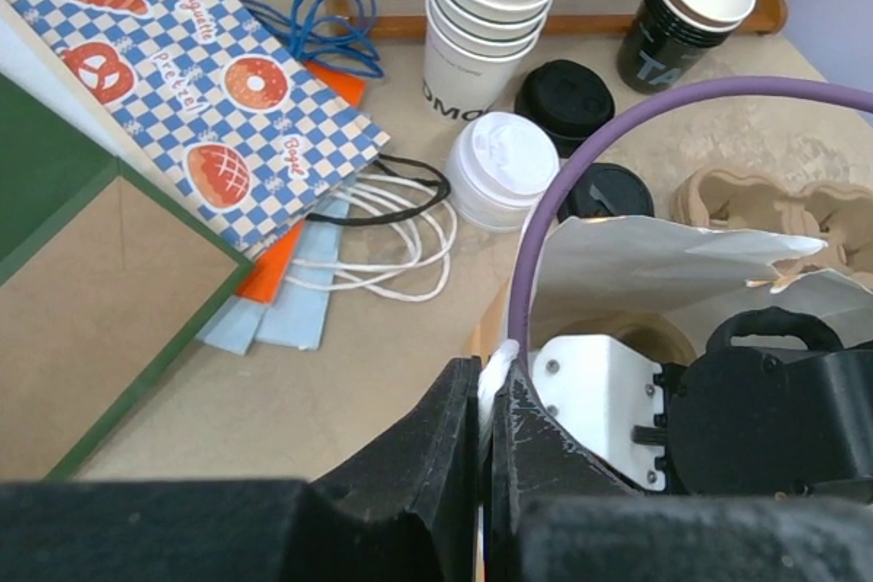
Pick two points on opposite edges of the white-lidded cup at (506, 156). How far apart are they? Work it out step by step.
True size ≈ 9.7 cm
Edges: (465, 217), (530, 121)
Size in the image = √((530 − 465)² + (217 − 121)²) = 116 px
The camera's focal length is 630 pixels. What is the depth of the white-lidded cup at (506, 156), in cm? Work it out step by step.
Depth = focal length × true size ÷ size in the image = 630 × 9.7 ÷ 116 = 52.7 cm
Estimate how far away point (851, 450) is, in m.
0.17
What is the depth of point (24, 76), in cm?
42.6
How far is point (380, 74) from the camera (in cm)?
52.9
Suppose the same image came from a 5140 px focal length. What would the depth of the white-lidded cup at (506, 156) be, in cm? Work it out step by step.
Depth = focal length × true size ÷ size in the image = 5140 × 9.7 ÷ 116 = 429.8 cm
